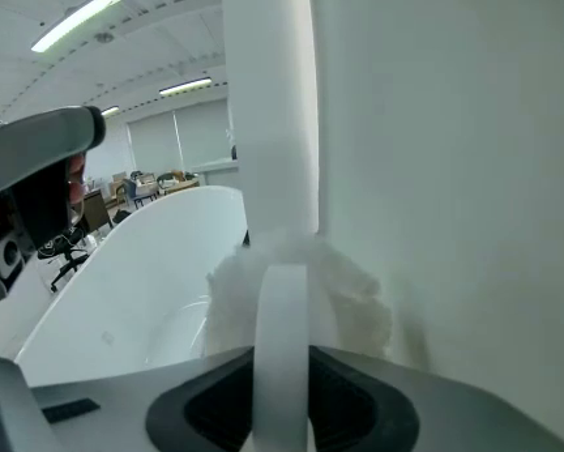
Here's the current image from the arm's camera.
* **depth of the glossy white oval bathtub located at (152, 252):** 80.3 cm
* **further back: the surface at (306, 58) or the surface at (169, 148):** The surface at (169, 148)
* **the surface at (302, 77) depth value:** 34.9 cm
* **the glossy white oval bathtub located at (152, 252) → the surface at (302, 77) length:** 88.0 cm
